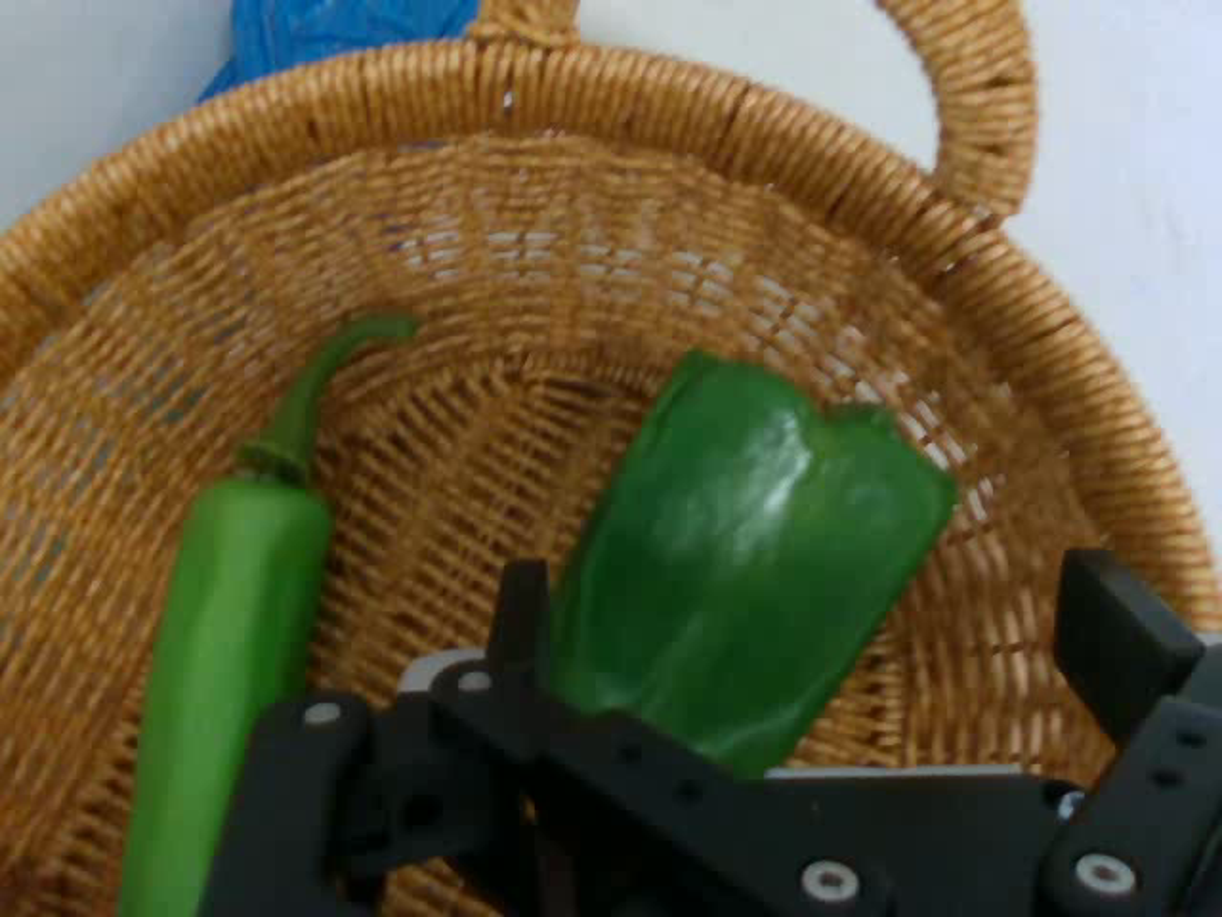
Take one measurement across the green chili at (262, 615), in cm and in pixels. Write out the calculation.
Real size ≈ 3.1 cm
Endpoints: (170, 586), (312, 632)
Size in the image = sqrt((312 - 170)^2 + (632 - 586)^2) = 149 px
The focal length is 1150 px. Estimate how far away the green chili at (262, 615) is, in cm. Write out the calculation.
Depth = focal length * real size / size in the image = 1150 * 3.1 / 149 = 23.9 cm
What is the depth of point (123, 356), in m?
0.255
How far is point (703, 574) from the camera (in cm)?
20.9
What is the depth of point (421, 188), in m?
0.246
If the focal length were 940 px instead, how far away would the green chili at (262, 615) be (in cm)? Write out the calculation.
Depth = focal length * real size / size in the image = 940 * 3.1 / 149 = 19.6 cm
